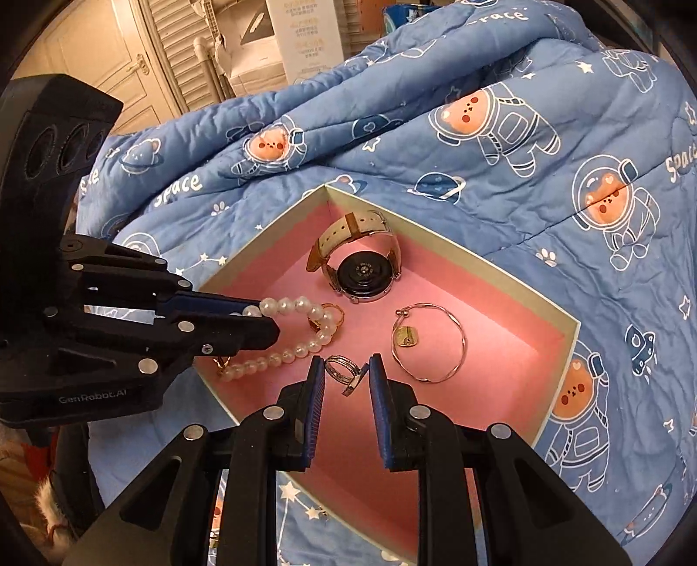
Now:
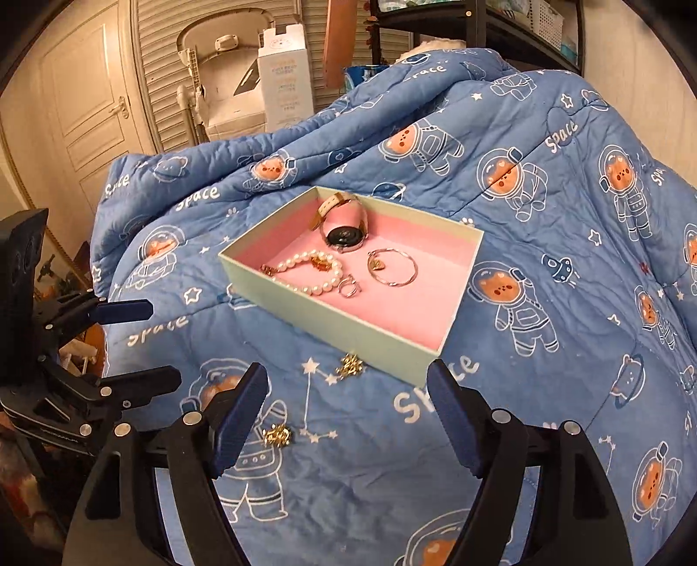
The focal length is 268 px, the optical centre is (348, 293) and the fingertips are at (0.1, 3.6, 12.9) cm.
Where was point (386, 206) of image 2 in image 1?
[433, 239]
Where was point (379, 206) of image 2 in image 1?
[421, 237]
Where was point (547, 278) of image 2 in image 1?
[626, 367]
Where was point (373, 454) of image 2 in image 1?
out of view
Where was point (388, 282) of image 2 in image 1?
[416, 375]
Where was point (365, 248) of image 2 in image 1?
[393, 296]
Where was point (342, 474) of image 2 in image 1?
out of view
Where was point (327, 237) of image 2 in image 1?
[337, 274]
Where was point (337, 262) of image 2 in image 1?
[340, 327]
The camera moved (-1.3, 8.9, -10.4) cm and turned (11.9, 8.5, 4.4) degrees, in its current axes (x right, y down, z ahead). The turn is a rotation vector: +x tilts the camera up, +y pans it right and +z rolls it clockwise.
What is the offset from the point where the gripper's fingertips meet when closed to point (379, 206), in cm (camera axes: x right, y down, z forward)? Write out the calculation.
Match in image 1: (421, 237)
Lens distortion: small
With the camera's turn undone = (421, 237) rotated by (-11.9, -8.5, -4.4) degrees = (376, 291)
Parallax in y = 291 - 206 = 85 px
Pixels from centre = 291 - 293 = -2 px
Depth = (focal length × move down - pixels from centre × move ahead) / parallax = (268 × 8.9 - (-2) × (-10.4)) / 85 = (2385.2 - 20.8) / 85 = 2364.4 / 85 = 27.8 cm
Right of the camera ≈ 3.3 cm
Down from the camera ≈ -9.5 cm
Offset = (right, down, depth) - fingertips = (3.3, -9.5, 27.8) - (0.1, 3.6, 12.9) = (3.2, -13.1, 14.9) cm
Would the fingertips close on that exact spot? no
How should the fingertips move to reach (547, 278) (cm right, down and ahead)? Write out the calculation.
Match in image 1: (626, 367)
Lens distortion: too large to triangulate
Depth by eye ≈ 24.3 cm
Right of the camera ≈ 22.7 cm
Down from the camera ≈ -1.7 cm
Offset = (right, down, depth) - fingertips = (22.7, -1.7, 24.3) - (0.1, 3.6, 12.9) = (22.6, -5.3, 11.4) cm
Would the fingertips close on that exact spot? no
